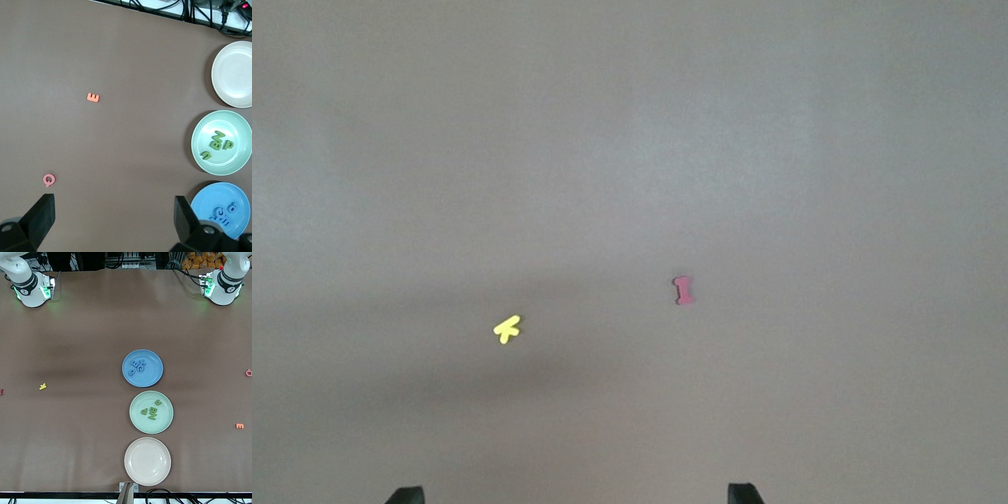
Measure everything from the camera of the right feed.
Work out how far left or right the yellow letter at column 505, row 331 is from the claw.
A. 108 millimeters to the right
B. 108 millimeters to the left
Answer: B.
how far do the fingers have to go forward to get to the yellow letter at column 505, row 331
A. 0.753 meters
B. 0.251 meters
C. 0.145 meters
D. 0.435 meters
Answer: D.
